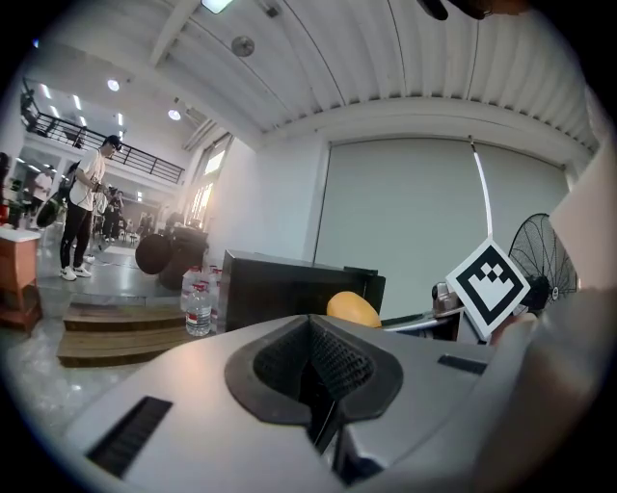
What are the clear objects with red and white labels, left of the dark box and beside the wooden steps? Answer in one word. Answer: Bottles
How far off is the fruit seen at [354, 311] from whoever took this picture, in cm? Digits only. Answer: 17
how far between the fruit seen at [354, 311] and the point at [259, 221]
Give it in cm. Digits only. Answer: 202
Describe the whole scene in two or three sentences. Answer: A gripper with dark, textured fingers reaches into view inside a bright, open room with white walls and a ribbed ceiling. Just past the gripper are a rounded yellow-orange object, a dark box-like object and some clear bottles, with a black-and-white square marker off to the right. On the left, a person in a white top and dark trousers stands on a shiny floor, and a railing runs along an upper level behind.
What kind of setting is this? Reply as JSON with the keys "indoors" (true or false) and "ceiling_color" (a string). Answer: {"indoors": true, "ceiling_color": "white"}
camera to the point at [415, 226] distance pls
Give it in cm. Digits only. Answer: 130
